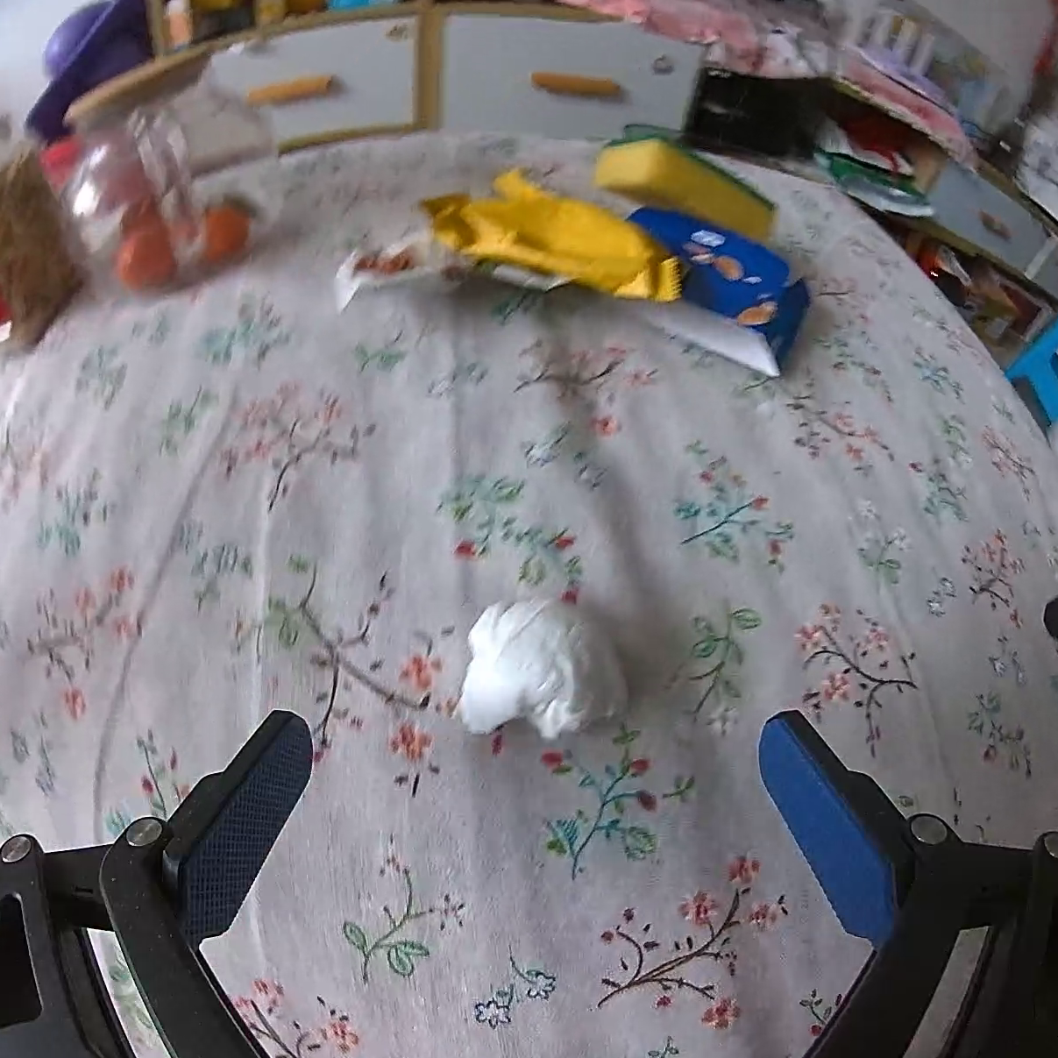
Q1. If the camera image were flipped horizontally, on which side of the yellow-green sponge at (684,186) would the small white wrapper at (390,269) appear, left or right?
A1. Right.

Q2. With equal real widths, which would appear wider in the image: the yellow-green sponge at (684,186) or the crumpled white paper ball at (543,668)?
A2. The crumpled white paper ball.

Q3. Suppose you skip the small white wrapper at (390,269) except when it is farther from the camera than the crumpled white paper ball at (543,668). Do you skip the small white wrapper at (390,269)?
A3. No.

